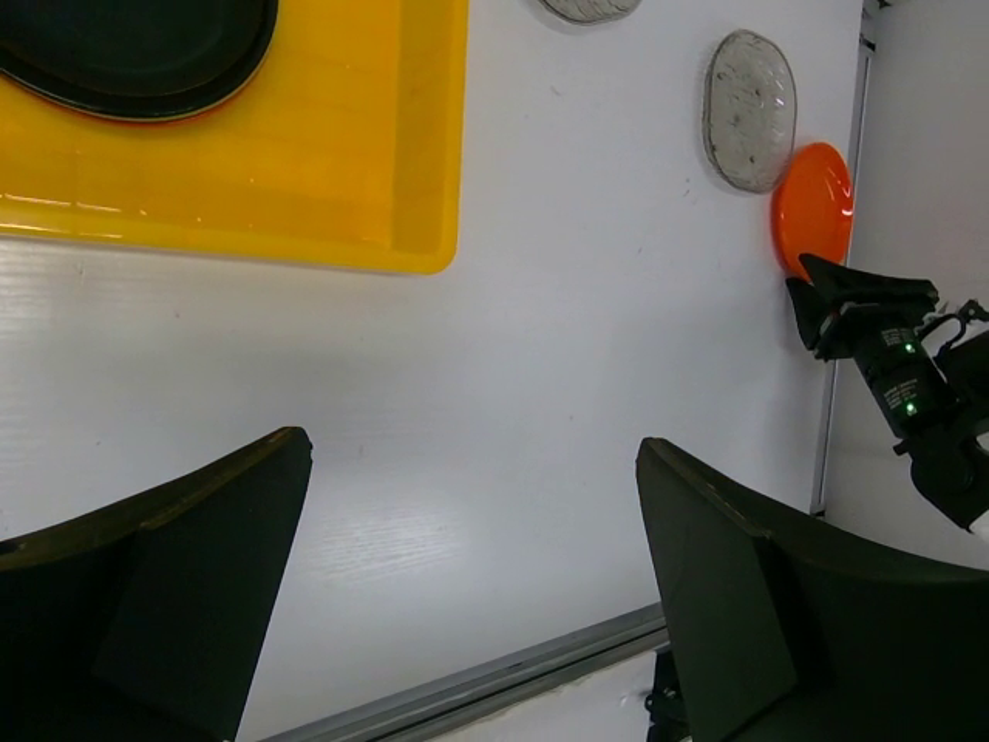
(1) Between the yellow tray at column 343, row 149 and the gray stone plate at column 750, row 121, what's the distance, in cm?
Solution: About 42.8 centimetres
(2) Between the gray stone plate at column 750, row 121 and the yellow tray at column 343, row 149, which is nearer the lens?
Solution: The yellow tray
